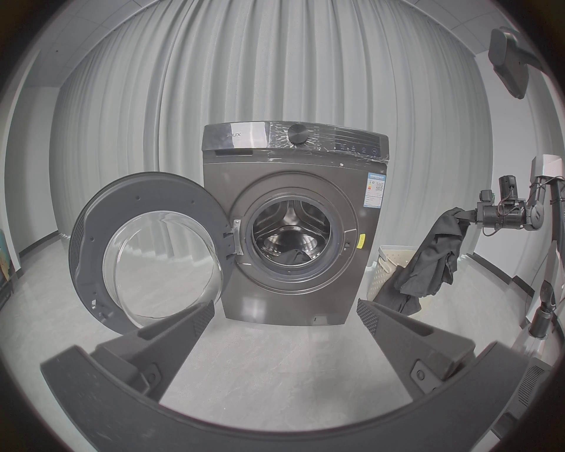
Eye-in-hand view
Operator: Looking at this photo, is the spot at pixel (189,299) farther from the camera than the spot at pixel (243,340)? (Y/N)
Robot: N
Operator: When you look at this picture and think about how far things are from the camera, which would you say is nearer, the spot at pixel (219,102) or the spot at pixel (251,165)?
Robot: Looks like the spot at pixel (251,165).
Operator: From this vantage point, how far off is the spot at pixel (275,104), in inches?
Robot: Close to 31.1 inches.
